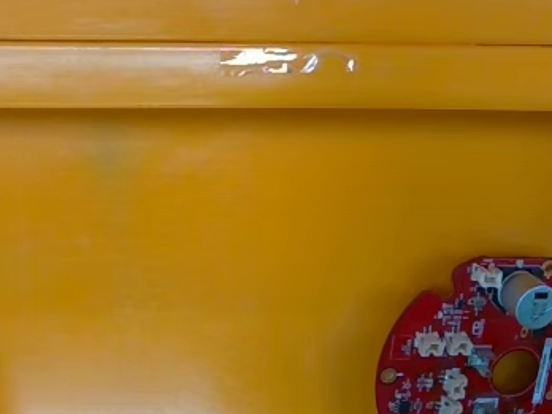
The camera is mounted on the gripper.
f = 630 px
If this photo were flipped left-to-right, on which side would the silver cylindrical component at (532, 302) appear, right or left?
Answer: Left.
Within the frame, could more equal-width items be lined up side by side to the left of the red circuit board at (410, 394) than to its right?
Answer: Yes.
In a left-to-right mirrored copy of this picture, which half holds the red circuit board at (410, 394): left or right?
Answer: Left.
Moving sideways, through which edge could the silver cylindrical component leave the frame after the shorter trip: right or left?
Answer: Right.
